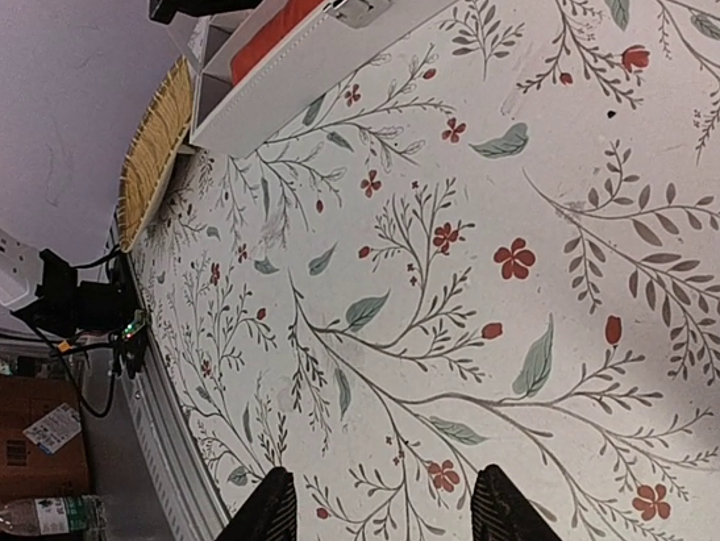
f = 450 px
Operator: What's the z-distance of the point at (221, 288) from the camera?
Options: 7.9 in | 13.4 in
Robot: 13.4 in
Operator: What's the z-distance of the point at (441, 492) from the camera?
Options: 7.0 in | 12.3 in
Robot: 7.0 in
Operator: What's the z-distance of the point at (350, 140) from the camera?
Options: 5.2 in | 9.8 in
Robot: 9.8 in
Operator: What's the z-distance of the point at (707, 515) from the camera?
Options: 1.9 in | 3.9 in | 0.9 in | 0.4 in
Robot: 3.9 in
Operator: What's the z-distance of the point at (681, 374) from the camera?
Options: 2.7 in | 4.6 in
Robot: 4.6 in
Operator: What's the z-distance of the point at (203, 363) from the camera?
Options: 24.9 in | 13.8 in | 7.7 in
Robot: 13.8 in
